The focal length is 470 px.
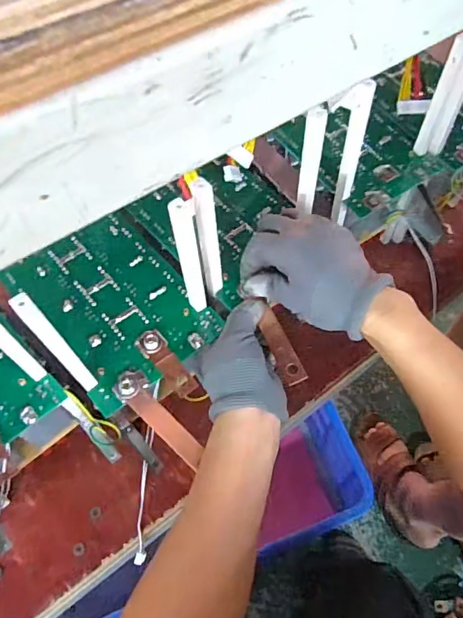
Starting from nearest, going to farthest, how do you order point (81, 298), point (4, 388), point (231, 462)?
point (231, 462) < point (4, 388) < point (81, 298)

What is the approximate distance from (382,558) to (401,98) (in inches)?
31.64

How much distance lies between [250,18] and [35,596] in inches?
21.54

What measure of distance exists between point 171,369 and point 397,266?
0.381m

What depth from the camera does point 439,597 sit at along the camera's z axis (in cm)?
80.0

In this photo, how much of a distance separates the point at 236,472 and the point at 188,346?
0.394 ft

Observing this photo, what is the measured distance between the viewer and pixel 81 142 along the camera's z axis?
0.416 ft

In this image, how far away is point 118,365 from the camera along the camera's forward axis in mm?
413

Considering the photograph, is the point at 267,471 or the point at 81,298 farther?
the point at 81,298

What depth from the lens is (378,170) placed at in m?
0.522

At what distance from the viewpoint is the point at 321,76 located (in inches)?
6.43

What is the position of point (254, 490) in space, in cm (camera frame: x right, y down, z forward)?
(1.9, 14.3, 35.5)

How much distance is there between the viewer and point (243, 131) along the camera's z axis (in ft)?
0.521

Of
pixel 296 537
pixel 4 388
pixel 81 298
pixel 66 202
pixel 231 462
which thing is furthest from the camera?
pixel 296 537

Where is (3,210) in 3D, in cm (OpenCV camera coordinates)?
(-5.7, -2.4, 12.8)

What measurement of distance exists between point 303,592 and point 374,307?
722mm

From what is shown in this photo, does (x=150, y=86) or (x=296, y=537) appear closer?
(x=150, y=86)

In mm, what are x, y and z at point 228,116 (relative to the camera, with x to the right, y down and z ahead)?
(0, -59, 150)

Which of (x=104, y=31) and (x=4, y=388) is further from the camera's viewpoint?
(x=4, y=388)

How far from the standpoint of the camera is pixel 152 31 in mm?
121

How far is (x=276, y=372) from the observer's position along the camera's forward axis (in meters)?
0.404

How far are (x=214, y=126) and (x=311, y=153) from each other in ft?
0.924

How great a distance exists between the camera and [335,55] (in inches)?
6.32
